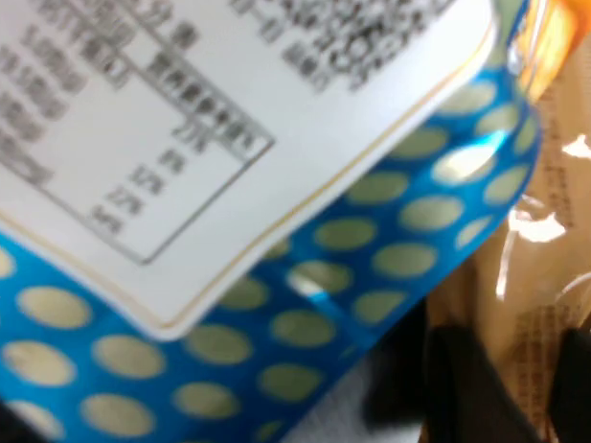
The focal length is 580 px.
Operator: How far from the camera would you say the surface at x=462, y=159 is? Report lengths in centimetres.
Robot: Estimated at 12.8cm.
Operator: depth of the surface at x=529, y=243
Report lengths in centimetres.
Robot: 14.1cm.
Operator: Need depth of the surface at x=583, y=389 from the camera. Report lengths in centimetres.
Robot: It's about 10.3cm away.
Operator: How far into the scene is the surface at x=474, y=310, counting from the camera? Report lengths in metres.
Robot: Around 0.139m.
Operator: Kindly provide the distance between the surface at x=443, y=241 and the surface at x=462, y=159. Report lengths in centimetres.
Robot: Looks like 1.8cm.
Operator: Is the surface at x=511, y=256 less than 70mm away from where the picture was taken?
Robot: No
